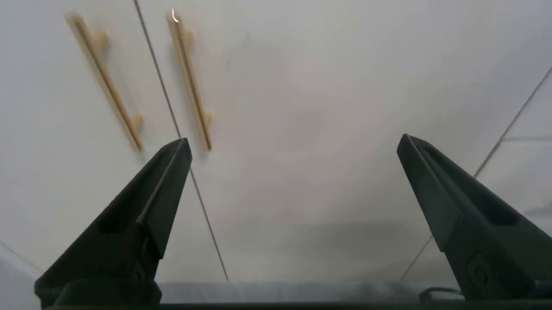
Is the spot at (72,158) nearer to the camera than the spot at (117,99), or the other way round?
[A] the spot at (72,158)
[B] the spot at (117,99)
B
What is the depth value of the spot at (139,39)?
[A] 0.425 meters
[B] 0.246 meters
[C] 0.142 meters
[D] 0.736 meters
B
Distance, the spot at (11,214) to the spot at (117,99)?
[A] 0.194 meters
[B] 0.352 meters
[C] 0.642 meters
B
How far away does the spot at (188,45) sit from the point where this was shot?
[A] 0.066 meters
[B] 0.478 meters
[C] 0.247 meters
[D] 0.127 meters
C
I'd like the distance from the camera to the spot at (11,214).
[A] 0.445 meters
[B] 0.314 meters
A
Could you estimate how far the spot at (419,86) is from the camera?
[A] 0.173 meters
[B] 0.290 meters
B
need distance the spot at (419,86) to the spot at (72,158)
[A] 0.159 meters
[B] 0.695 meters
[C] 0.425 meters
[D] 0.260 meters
C
